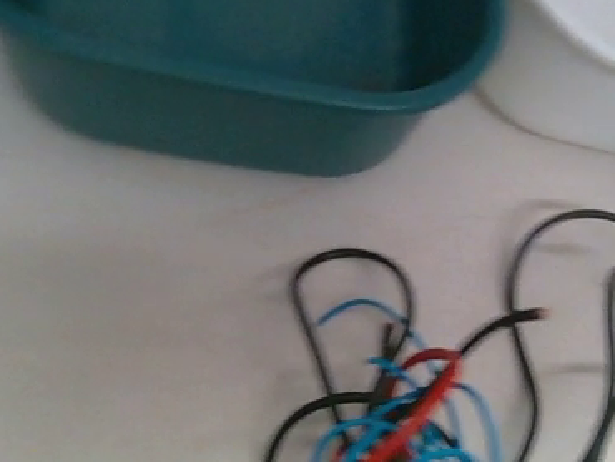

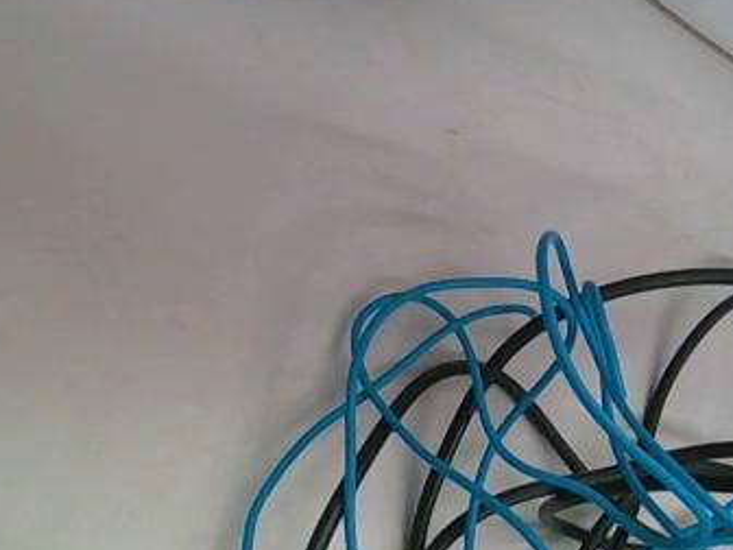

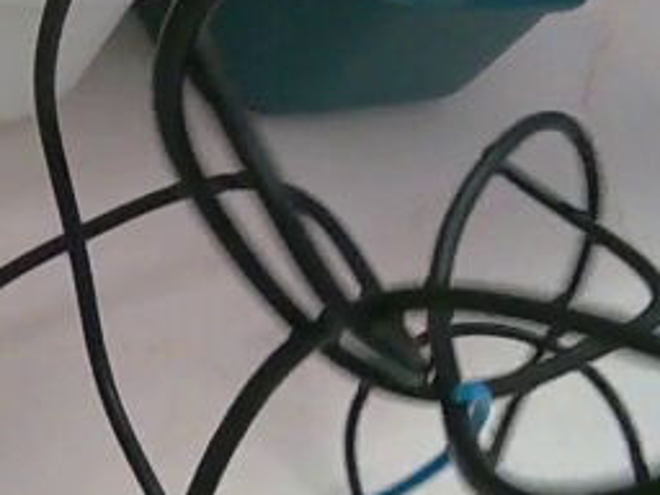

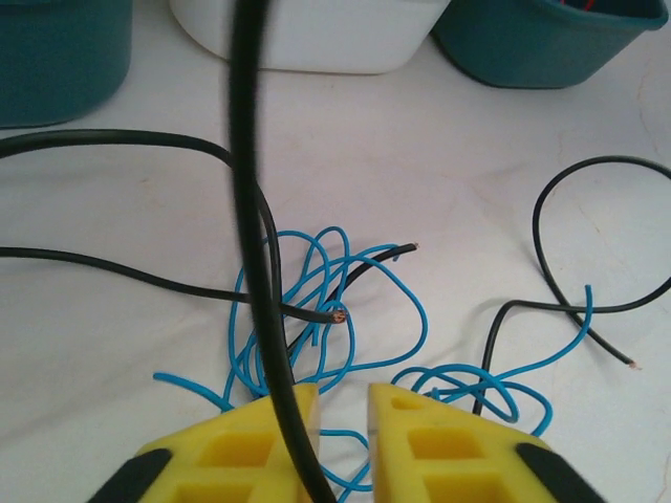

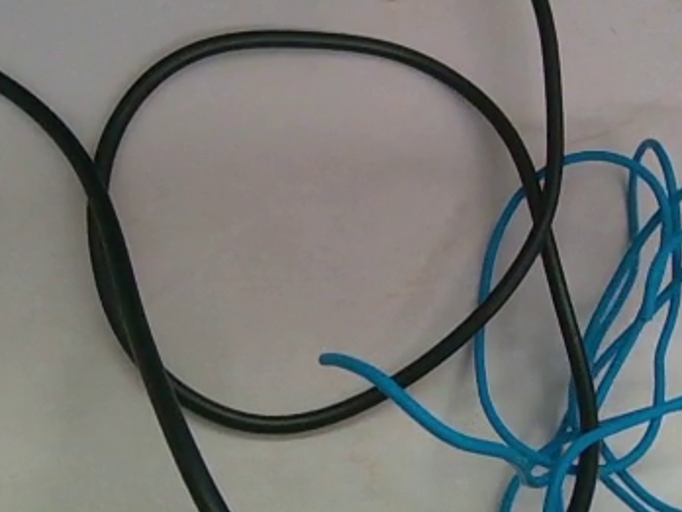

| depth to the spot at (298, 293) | 141 millimetres. |
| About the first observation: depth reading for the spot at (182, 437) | 193 millimetres. |
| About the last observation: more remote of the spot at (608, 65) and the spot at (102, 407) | The spot at (608, 65). |
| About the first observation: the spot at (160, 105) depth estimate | 189 millimetres. |
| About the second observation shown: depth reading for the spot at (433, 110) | 191 millimetres. |
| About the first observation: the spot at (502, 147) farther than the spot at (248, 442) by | 68 millimetres. |
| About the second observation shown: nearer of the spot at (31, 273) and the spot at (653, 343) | The spot at (31, 273). |
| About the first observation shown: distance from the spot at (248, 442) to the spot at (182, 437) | 20 millimetres. |
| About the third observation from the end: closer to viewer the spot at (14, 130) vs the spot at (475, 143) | The spot at (14, 130). |
